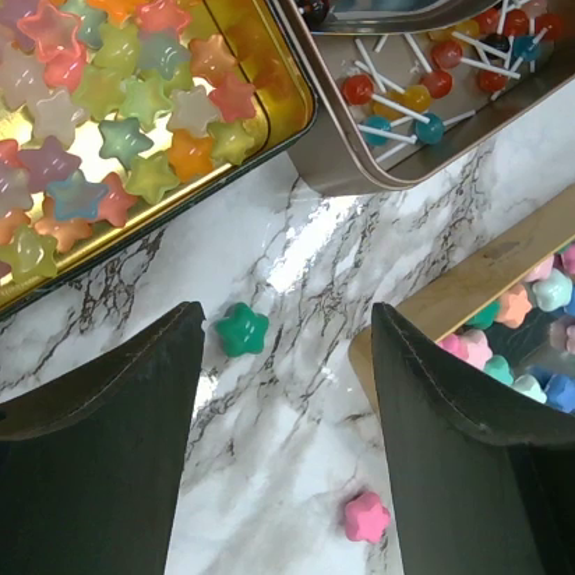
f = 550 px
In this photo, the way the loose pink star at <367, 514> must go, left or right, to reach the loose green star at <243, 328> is left.
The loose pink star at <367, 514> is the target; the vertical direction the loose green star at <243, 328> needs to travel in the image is down.
